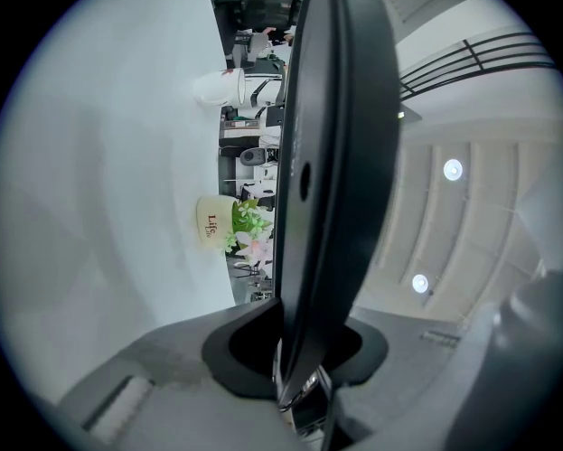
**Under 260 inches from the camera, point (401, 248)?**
yes

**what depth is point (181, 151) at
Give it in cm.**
19.0 centimetres

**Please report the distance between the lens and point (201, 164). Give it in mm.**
270 millimetres

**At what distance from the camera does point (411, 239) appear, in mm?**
3682 millimetres

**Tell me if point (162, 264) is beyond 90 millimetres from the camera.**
yes

